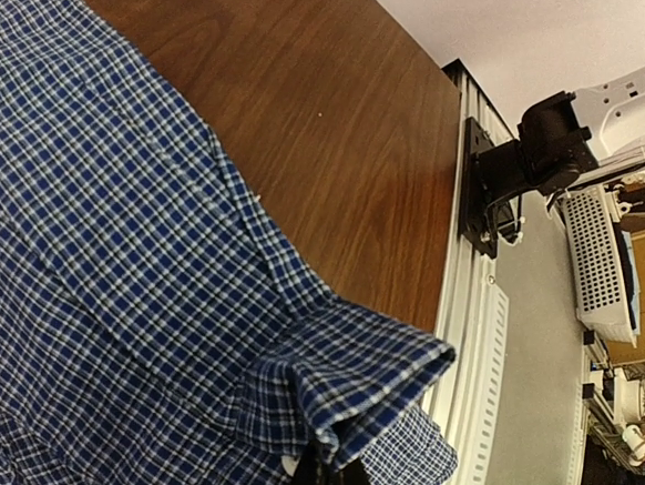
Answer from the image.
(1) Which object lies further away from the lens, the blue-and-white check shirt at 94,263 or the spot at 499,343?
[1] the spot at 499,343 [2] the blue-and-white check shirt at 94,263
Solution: 1
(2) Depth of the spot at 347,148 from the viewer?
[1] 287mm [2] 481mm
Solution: 1
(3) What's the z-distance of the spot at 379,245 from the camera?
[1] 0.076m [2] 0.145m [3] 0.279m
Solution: 3
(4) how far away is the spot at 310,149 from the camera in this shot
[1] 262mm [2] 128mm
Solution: 1
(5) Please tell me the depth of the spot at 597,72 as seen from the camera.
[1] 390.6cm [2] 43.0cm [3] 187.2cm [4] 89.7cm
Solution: 2
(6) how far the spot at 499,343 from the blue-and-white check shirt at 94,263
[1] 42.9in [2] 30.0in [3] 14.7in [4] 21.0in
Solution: 3
